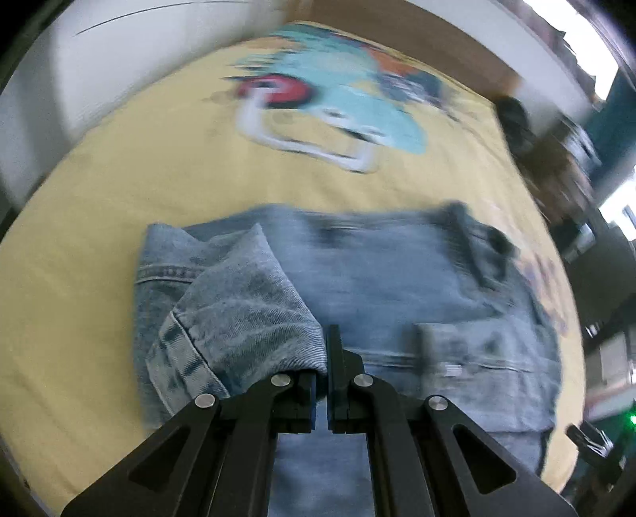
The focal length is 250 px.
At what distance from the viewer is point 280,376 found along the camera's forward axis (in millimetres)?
80

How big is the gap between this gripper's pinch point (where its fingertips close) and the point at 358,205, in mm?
232

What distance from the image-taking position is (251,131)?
1.127ft

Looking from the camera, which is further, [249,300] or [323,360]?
[249,300]

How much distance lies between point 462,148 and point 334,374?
31.94 inches

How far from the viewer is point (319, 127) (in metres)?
0.394

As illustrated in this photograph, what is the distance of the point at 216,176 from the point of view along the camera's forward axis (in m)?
0.284

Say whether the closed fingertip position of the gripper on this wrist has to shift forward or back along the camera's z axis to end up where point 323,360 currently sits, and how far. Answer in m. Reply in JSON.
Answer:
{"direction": "back", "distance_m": 0.044}

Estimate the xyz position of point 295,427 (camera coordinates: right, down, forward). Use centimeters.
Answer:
(-0.7, 5.0, 6.5)

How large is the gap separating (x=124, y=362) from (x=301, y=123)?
44.0 cm

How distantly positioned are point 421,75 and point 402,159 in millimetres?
964

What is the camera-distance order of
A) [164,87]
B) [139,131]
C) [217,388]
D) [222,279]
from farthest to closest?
[164,87]
[139,131]
[222,279]
[217,388]

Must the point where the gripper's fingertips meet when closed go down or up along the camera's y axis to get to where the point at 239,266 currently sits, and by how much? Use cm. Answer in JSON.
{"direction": "up", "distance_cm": 3.6}

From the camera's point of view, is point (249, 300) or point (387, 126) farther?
point (387, 126)

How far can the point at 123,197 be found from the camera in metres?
0.231

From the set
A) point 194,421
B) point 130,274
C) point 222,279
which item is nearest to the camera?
point 194,421

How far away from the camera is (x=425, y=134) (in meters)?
0.548

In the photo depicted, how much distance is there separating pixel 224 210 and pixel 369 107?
19.00 inches

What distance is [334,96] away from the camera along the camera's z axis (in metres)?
0.487

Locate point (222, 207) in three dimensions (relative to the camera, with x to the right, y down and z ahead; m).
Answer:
(-0.113, -0.071, 0.265)

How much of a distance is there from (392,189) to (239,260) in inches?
11.98

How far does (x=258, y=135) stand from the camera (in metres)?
0.343

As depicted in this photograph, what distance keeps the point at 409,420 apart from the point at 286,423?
3.8 centimetres

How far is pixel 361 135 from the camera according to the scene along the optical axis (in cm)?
42.1

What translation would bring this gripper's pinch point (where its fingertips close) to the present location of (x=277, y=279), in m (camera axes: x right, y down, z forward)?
(-0.022, -0.029, 0.002)

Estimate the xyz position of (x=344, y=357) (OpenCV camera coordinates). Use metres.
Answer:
(0.010, 0.035, 0.091)

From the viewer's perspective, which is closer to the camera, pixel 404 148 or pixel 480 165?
pixel 404 148
